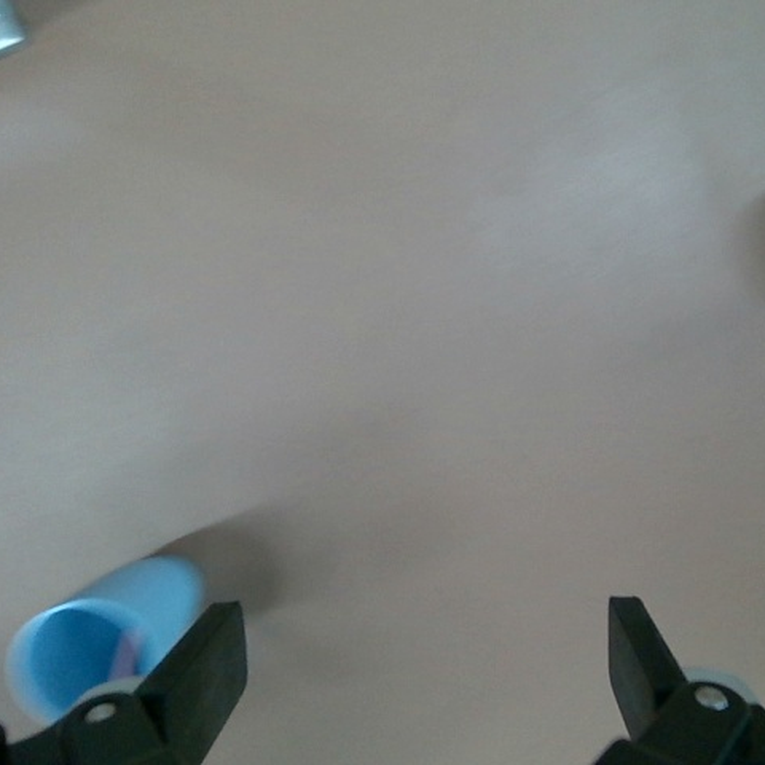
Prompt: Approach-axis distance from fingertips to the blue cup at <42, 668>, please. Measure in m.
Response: 0.19 metres

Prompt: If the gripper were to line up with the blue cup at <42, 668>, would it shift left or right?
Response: left

